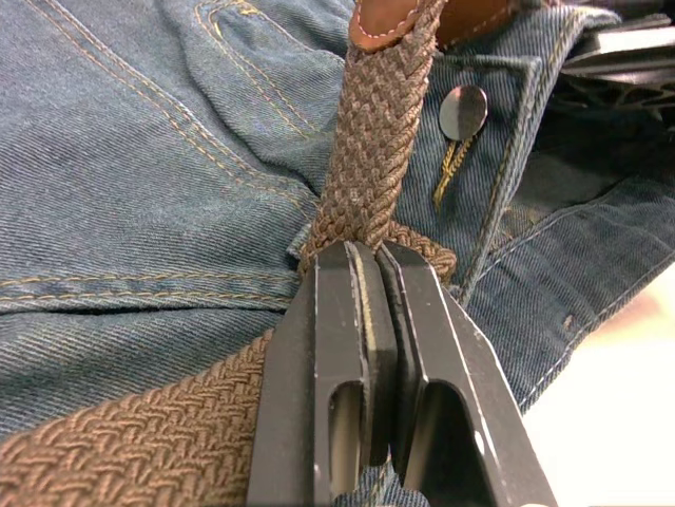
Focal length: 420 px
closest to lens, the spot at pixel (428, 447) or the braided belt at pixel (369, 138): The spot at pixel (428, 447)
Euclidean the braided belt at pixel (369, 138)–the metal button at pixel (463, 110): 1.3 in
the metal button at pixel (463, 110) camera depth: 4.3 in
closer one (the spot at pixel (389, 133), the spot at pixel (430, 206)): The spot at pixel (389, 133)
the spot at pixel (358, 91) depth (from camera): 3.9 in
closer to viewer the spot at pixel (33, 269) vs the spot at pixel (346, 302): The spot at pixel (346, 302)
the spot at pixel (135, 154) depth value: 5.3 in
